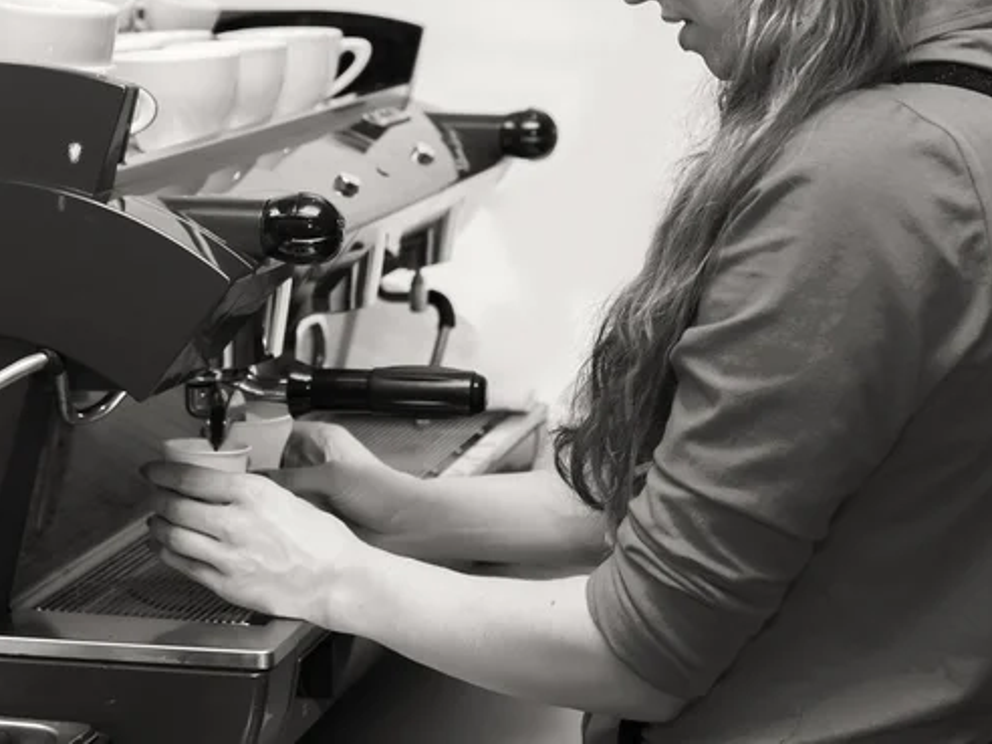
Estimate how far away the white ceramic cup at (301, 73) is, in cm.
222.0
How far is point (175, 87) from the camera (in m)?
1.953
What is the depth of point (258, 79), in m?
2.072
